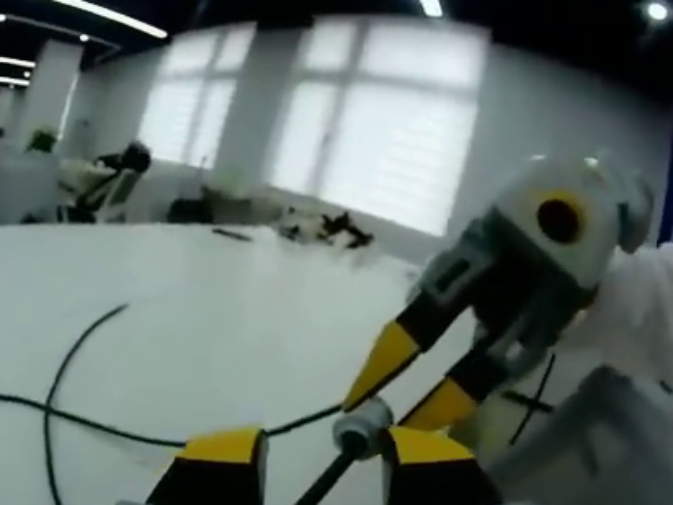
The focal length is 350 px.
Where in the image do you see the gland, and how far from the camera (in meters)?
(361, 427), 0.130 meters

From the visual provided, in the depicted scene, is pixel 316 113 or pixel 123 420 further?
pixel 316 113

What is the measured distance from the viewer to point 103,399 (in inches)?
12.18

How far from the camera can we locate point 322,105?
2.711m

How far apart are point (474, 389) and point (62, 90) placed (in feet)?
19.815

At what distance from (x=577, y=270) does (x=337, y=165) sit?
2.642 meters

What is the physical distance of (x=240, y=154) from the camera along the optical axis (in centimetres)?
303.7

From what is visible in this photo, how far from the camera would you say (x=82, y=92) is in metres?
4.273

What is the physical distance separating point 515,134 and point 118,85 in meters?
4.943

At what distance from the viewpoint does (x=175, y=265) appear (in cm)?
84.7

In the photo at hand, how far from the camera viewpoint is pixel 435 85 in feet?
7.737

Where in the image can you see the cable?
(48,406)

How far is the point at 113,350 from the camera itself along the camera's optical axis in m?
0.406

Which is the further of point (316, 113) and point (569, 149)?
point (316, 113)

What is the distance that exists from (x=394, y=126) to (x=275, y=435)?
8.181ft

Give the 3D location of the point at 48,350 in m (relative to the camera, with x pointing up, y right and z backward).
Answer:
(-0.127, -0.392, -0.336)

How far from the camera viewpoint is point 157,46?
3.501 m

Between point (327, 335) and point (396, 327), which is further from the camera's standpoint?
point (327, 335)

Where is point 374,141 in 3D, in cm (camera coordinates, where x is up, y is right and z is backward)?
(85.7, 29.8, -256.6)
